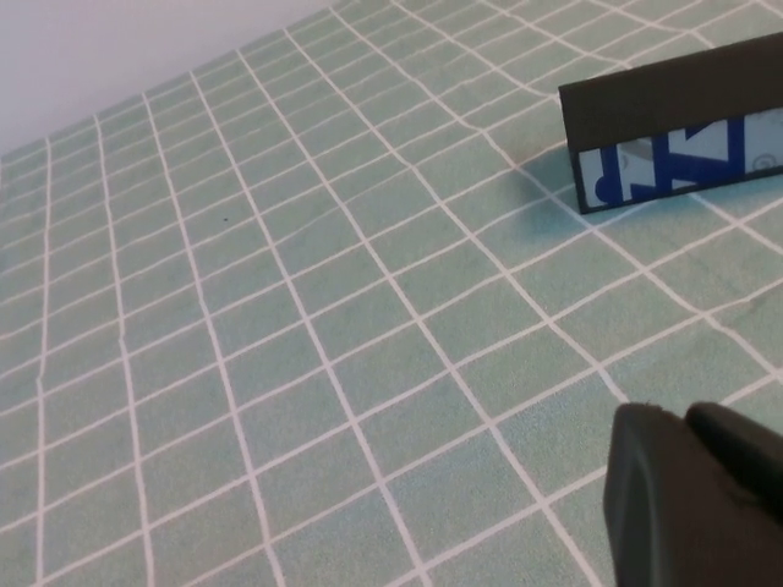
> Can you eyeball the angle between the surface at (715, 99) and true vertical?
88°
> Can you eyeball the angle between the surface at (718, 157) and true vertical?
4°
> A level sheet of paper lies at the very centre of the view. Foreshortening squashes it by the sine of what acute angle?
38°
